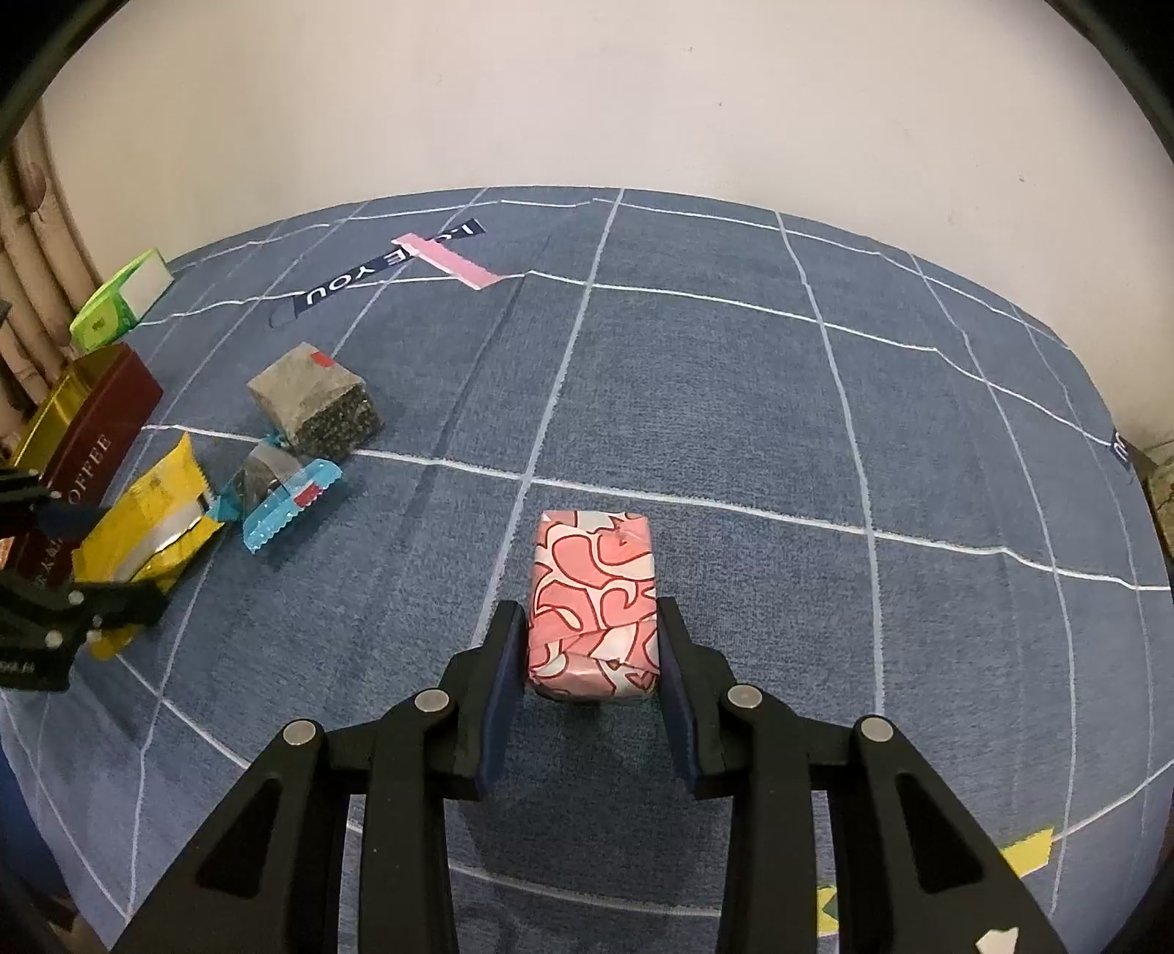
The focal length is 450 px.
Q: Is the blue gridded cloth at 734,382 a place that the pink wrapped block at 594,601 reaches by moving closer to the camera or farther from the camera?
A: farther
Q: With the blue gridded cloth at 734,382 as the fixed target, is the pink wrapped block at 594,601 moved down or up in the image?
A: up
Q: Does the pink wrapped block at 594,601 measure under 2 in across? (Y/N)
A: Y
